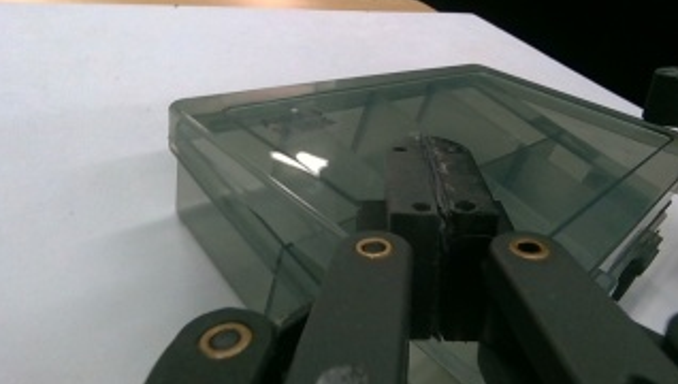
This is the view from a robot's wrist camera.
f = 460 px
the surface at (101, 323) z distance from camera - 0.145 meters.
the surface at (41, 214) z distance from camera - 0.170 meters.
the surface at (227, 65) depth - 0.293 meters.
nearest to cam (the surface at (114, 374)|the surface at (587, 276)) - The surface at (587, 276).
the surface at (13, 163) observed depth - 0.185 meters.
